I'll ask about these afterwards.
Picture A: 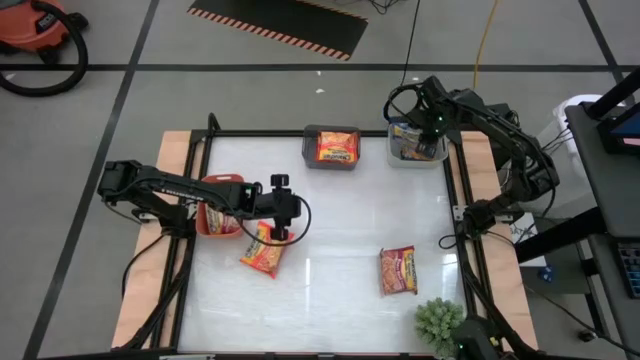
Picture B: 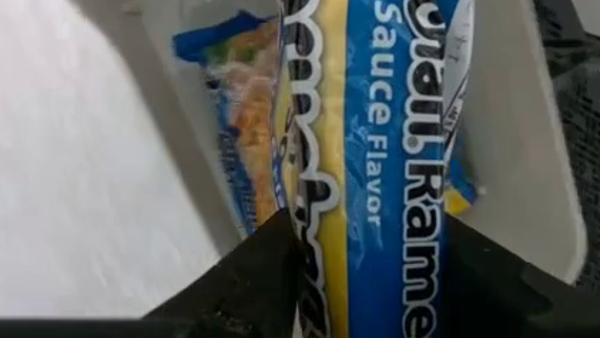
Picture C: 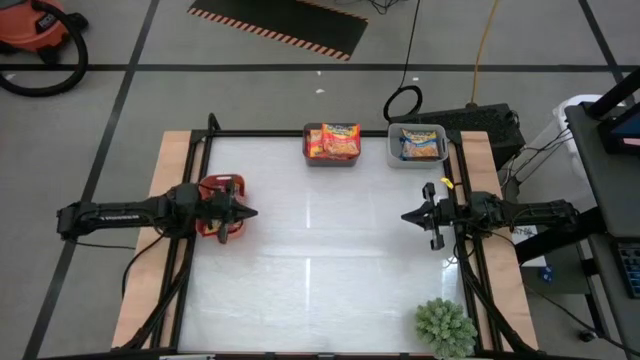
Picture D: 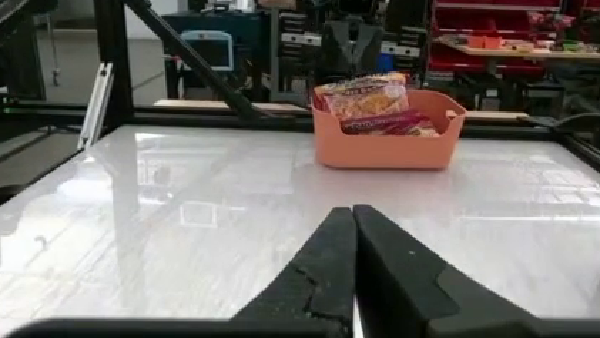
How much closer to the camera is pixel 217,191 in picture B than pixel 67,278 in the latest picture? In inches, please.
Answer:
5.7 inches.
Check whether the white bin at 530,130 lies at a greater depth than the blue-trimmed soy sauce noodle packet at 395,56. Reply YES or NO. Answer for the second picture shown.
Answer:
YES.
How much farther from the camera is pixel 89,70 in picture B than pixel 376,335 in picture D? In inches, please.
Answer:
4.9 inches.
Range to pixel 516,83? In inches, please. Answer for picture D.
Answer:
112.0 inches.
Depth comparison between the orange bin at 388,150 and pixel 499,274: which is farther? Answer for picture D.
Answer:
The orange bin at 388,150.
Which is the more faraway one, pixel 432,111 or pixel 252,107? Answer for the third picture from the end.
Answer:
Pixel 252,107.
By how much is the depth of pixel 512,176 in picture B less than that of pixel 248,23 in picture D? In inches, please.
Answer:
99.9 inches.
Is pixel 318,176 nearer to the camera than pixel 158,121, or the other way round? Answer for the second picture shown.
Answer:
Pixel 318,176.
